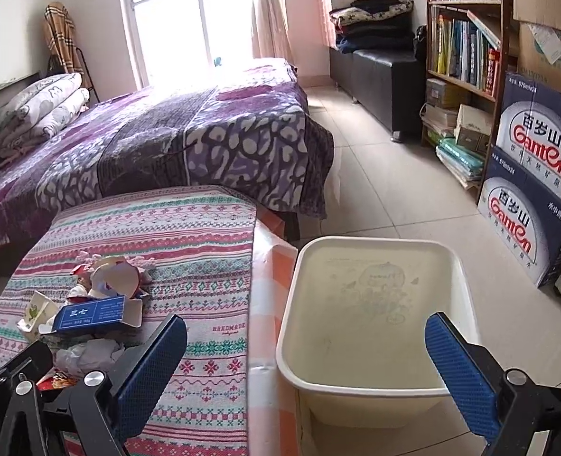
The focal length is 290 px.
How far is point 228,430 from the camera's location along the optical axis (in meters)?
0.224

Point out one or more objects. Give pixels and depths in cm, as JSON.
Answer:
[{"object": "cream bin", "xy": [370, 382], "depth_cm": 44.2}]

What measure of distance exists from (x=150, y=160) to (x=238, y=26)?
2.209 m

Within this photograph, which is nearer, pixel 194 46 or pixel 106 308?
pixel 106 308

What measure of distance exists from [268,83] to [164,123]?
0.394m

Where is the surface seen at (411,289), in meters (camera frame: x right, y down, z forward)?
(0.208, 0.099, 0.428)

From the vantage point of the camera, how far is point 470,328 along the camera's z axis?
0.867 ft

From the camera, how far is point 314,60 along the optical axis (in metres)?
2.270

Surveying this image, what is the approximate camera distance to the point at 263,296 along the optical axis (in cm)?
35.0

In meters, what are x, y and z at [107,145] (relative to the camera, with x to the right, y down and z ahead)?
(-0.490, -0.232, 0.697)

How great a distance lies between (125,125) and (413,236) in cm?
92.9

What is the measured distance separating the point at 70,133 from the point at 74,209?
2.963 feet

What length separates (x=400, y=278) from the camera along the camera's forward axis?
0.421 meters

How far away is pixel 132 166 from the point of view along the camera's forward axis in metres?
0.639

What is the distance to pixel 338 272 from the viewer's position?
0.437 m

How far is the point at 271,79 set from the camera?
3.249ft

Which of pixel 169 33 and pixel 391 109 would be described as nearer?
pixel 391 109

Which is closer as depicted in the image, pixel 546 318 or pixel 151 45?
pixel 546 318
